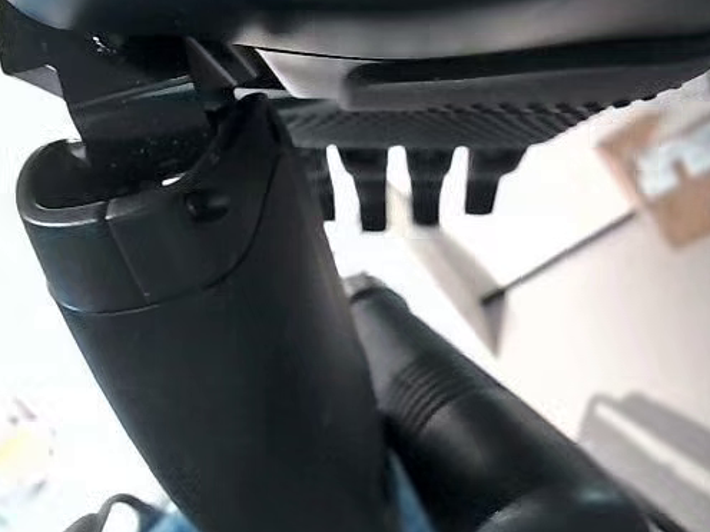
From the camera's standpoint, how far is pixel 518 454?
6.7 centimetres

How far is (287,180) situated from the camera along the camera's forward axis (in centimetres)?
6.7

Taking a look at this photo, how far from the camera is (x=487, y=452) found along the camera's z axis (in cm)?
6.9

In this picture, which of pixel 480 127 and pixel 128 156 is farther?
pixel 480 127

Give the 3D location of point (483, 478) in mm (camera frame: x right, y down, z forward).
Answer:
(21, 34, 67)

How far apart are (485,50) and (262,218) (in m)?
0.04

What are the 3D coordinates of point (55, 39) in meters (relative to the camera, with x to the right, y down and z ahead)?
(-0.035, -0.027, 0.054)

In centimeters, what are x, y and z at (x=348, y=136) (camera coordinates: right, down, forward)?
(-0.1, -2.8, 9.4)

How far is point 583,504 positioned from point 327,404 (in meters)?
0.04

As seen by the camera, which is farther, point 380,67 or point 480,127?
point 480,127

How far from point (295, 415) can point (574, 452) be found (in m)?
0.05

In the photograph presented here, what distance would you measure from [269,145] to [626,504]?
0.07 meters

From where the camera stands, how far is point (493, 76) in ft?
0.19

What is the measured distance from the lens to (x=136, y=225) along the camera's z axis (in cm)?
5.5

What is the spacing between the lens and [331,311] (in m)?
0.07

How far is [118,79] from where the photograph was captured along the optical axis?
5.6 cm

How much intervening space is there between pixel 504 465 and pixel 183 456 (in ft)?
0.17

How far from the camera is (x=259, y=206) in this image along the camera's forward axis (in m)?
0.06

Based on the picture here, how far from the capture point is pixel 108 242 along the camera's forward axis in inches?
2.17

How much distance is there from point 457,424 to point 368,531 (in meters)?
0.03
